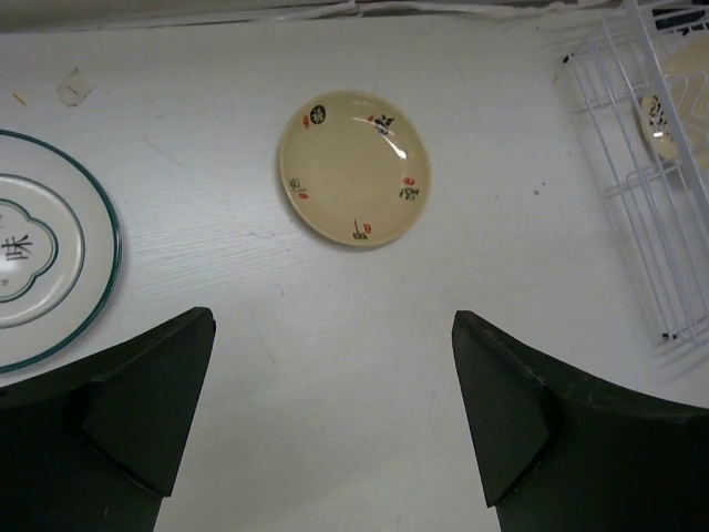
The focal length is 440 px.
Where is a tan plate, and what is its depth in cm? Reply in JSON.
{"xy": [356, 169], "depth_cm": 42.3}
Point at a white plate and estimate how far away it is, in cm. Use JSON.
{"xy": [60, 232], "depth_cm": 33.9}
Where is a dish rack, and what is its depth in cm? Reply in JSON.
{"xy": [656, 196], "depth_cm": 55.3}
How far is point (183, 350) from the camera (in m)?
0.125
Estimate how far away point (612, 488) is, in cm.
6.2
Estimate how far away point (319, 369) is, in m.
0.398
